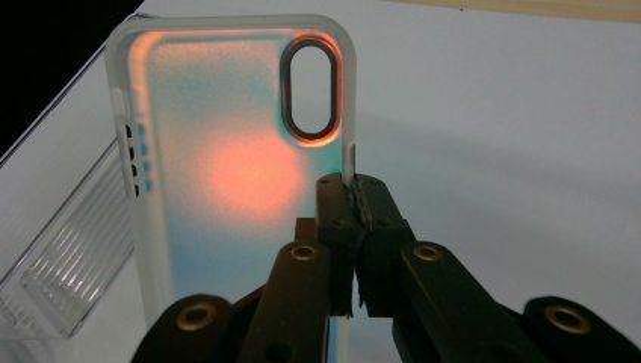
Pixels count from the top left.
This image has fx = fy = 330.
(1) is the surface at (620,132) nearer to camera compared to the surface at (106,288)
Solution: yes
(2) The surface at (517,256) is how far from the camera?
Solution: 189 mm
(3) please estimate depth for the surface at (433,18)
Solution: 281 mm
(4) What's the depth of the surface at (529,65) in this frame?
Solution: 236 mm
(5) Please give distance of the surface at (433,18) from the surface at (620,132).
Solution: 162 mm
(6) I want to know how far the surface at (430,67) is from the camera.
Solution: 262 mm
(7) What depth does the camera see the surface at (86,313) at?
Solution: 259 mm
